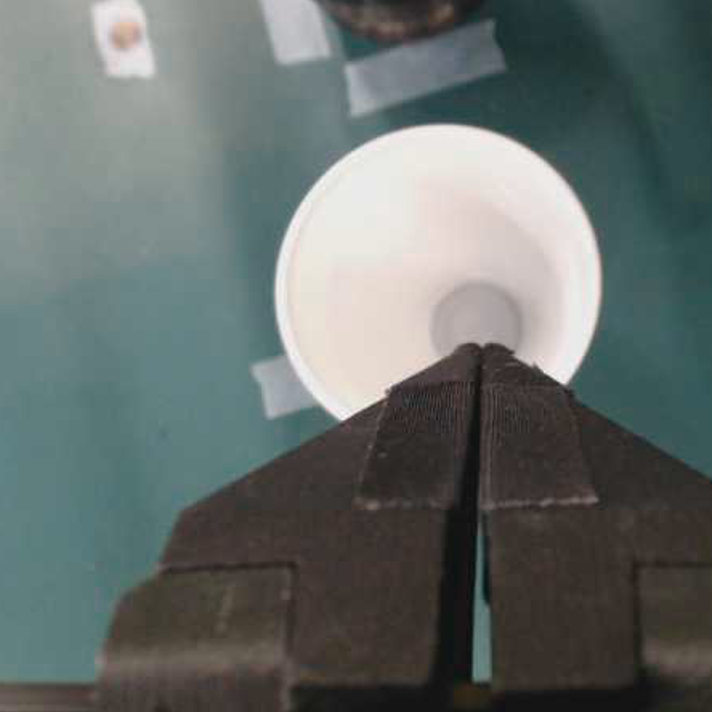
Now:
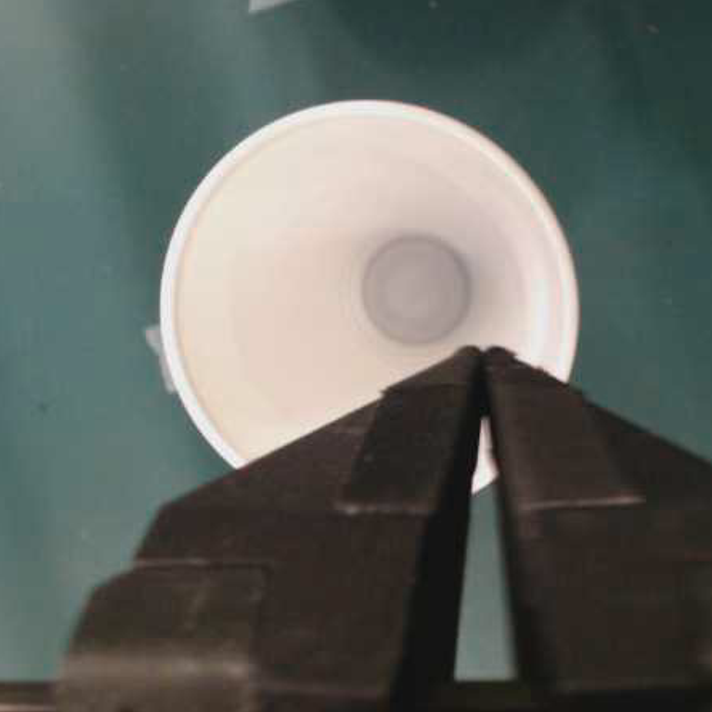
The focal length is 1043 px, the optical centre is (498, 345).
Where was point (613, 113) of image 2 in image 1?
[640, 182]
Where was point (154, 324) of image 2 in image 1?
[261, 358]
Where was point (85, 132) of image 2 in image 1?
[217, 210]
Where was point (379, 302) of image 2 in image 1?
[449, 338]
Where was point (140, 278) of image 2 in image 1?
[253, 324]
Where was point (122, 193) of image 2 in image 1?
[243, 257]
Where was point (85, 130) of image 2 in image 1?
[217, 209]
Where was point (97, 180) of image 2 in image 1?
[223, 247]
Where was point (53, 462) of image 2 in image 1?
[170, 482]
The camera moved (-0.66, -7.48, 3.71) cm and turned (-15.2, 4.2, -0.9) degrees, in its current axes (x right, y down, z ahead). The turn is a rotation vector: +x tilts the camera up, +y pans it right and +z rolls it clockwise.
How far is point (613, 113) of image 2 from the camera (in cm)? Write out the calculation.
Match in image 1: (640, 182)
Lens distortion: small
Corrected for the turn = (640, 182) rotated by (15.2, -4.2, 0.9) degrees = (576, -117)
Shift in y = -117 - 113 = -230 px
Pixels from centre = -117 - 345 = -462 px
Depth = (focal length × move down - pixels from centre × move ahead) / shift = (1043 × (-7.48) - (-462) × 3.71) / (-230) = (-7801.64 - (-1714.02)) / (-230) = -6087.62 / (-230) = 26.5 cm
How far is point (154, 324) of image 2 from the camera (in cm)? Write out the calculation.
Match in image 1: (261, 358)
Lens distortion: small
Corrected for the turn = (261, 358) rotated by (15.2, -4.2, 0.9) degrees = (171, 68)
Shift in y = 68 - 324 = -256 px
Pixels from centre = 68 - 345 = -277 px
Depth = (focal length × move down - pixels from centre × move ahead) / shift = (1043 × (-7.48) - (-277) × 3.71) / (-256) = (-7801.64 - (-1027.67)) / (-256) = -6773.97 / (-256) = 26.5 cm
